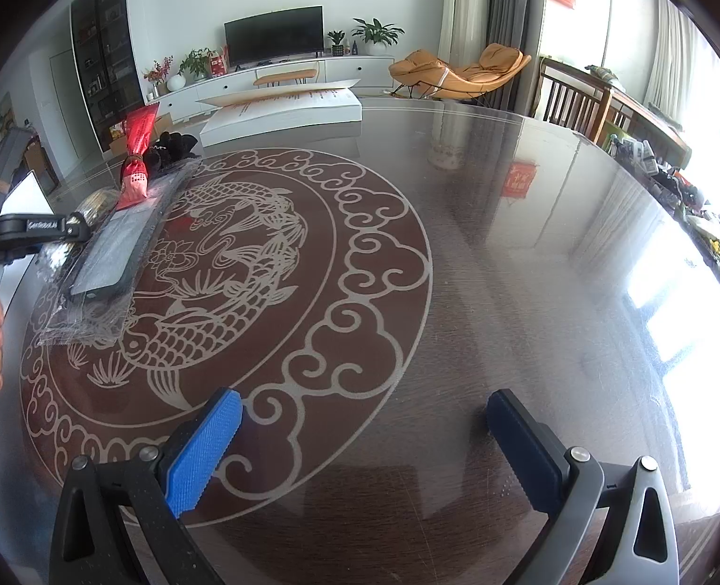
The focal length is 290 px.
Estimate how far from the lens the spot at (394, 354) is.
5.1 inches
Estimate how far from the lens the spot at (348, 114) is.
12.4 inches
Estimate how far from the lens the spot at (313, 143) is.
10.9 inches
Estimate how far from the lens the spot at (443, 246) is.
6.8 inches
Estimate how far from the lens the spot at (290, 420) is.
4.3 inches
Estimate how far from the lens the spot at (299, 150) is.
10.5 inches
